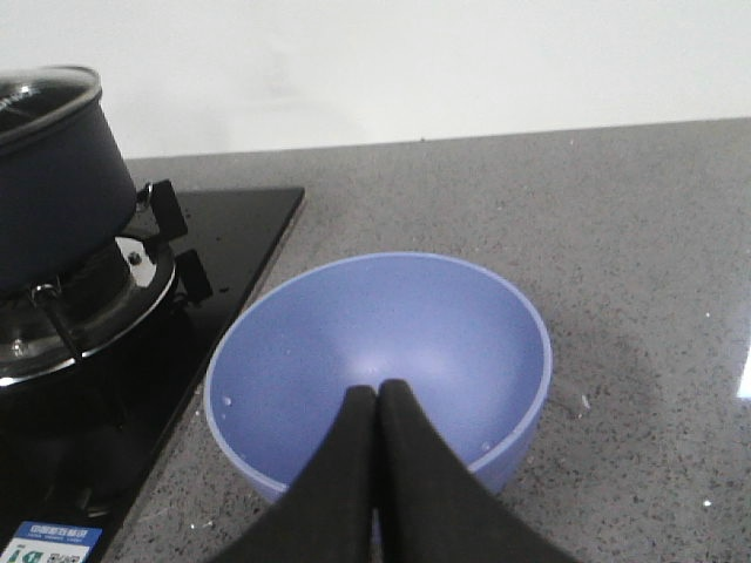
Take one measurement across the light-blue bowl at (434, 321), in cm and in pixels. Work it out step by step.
Physical size ≈ 14.5 cm
Edges: (207, 382), (550, 367)
Size in pixels = √((550 − 207)² + (382 − 367)²) = 343 px
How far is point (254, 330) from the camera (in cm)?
28.6
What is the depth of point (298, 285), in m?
0.303
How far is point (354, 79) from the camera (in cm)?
58.6
